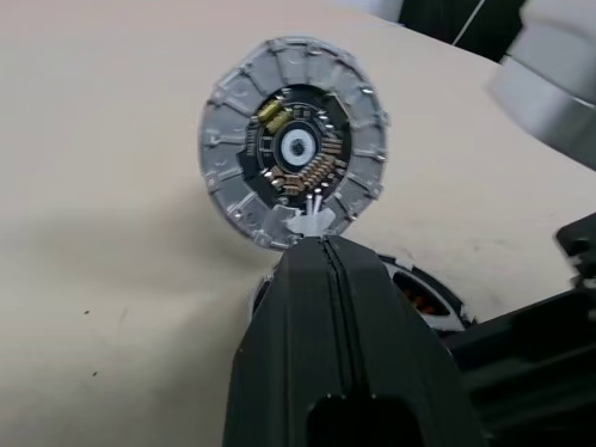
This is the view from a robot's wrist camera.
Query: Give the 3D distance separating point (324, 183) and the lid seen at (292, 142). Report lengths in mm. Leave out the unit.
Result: 18
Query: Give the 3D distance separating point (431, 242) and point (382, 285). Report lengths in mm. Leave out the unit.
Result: 212
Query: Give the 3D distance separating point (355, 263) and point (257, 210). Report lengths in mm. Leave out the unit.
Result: 89
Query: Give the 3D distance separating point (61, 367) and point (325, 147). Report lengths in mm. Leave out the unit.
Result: 126
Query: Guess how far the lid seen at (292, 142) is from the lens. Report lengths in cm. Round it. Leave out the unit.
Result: 16
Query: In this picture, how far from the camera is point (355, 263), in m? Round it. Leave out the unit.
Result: 0.08
